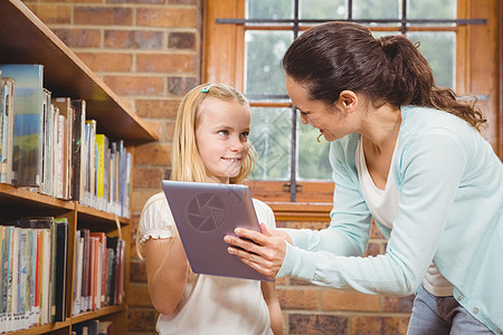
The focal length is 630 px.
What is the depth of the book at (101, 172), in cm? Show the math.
Edges: (101, 133), (101, 208)
Real span ≈ 25.6 cm
Span in the image = 208 − 133 = 75 px
Depth = focal length × real span / span in the image = 630 × 25.6 / 75 = 215.0 cm
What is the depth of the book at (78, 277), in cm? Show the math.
Edges: (80, 230), (76, 314)
Real span ≈ 25.7 cm
Span in the image = √((80 − 76)² + (314 − 230)²) = 84 px
Depth = focal length × real span / span in the image = 630 × 25.7 / 84 = 192.8 cm
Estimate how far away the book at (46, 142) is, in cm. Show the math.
Edges: (45, 89), (45, 194)
Real span ≈ 26.2 cm
Span in the image = 194 − 89 = 105 px
Depth = focal length × real span / span in the image = 630 × 26.2 / 105 = 157.2 cm
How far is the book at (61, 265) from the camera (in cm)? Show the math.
Edges: (61, 222), (60, 321)
Real span ≈ 26.4 cm
Span in the image = √((61 − 60)² + (321 − 222)²) = 99 px
Depth = focal length × real span / span in the image = 630 × 26.4 / 99 = 168.0 cm
